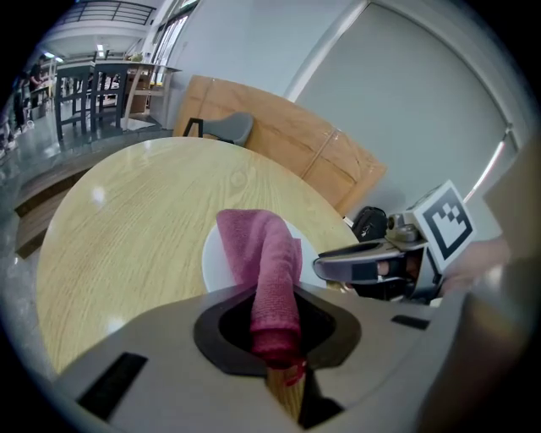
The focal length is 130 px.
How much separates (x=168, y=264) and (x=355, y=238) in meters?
0.433

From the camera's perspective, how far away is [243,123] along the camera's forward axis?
82.7cm

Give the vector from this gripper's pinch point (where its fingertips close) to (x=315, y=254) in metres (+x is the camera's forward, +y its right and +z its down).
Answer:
(0.077, 0.060, 0.006)

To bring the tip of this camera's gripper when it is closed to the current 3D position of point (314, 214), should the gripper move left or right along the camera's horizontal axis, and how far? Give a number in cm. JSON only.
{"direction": "right", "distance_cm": 10.0}

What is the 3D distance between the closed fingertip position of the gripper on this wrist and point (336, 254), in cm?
11.7

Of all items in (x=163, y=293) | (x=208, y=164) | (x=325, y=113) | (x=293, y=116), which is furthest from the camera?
(x=325, y=113)

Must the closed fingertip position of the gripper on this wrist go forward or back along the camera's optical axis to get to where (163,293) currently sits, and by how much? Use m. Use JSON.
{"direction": "back", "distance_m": 0.035}

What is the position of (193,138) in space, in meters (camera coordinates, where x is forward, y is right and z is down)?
(0.265, -0.202, -0.202)

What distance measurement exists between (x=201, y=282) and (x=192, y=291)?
0.012m

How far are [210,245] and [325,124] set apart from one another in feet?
2.981

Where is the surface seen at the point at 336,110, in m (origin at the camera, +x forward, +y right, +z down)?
(0.736, 0.494, -0.810)

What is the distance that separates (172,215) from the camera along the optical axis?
0.124 metres

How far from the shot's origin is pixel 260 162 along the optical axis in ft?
1.172

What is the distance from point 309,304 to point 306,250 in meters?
0.123

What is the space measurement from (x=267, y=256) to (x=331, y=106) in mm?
1174

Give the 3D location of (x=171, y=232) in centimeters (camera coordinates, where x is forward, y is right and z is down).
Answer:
(11.1, -10.4, 1.7)

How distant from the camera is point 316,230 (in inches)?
10.25

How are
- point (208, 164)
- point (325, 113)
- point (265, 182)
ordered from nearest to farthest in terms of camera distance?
point (208, 164) < point (265, 182) < point (325, 113)

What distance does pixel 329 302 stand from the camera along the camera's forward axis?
6.3 cm

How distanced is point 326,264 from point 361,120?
112.0cm

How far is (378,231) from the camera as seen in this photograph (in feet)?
2.875

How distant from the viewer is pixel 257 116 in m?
0.812

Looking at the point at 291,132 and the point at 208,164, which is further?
the point at 291,132

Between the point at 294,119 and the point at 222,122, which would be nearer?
the point at 294,119

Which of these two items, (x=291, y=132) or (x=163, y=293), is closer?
(x=163, y=293)

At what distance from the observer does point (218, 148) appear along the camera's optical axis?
293mm

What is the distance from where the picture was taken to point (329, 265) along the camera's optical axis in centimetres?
15.0
